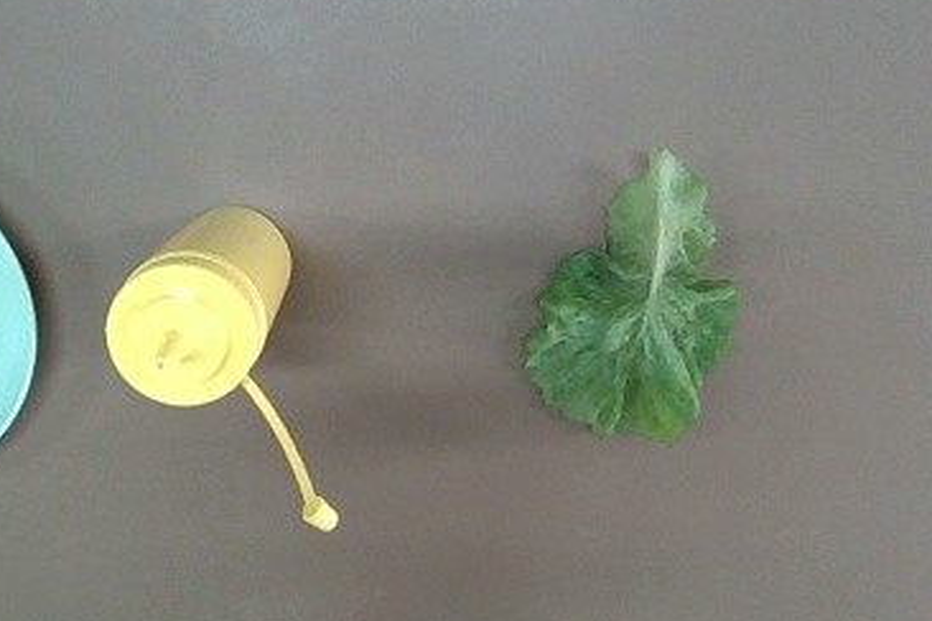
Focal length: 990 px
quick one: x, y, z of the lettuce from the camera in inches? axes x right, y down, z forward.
(4.1, 0.0, 22.5)
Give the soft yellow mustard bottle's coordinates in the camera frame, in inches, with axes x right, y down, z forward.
(-4.1, -0.4, 15.7)
